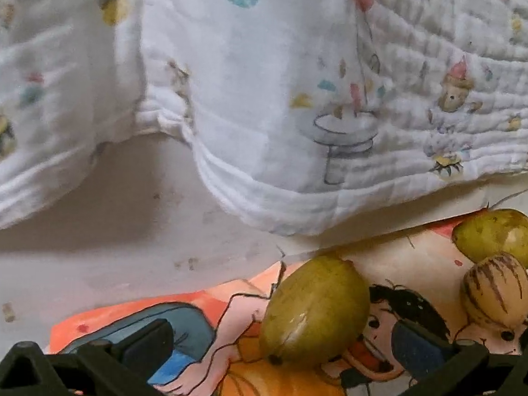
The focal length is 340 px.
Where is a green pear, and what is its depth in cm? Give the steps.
Location: (314, 312)
Opposite edges: (267, 357), (360, 275)
Size in the image = √((360 − 267)² + (357 − 275)²) = 124 px
Real size ≈ 6.8 cm
Distance = focal length × real size ÷ size in the image = 340 × 6.8 ÷ 124 = 18.6 cm
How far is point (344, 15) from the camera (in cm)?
9.4
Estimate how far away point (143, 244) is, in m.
0.20
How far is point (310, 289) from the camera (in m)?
0.18
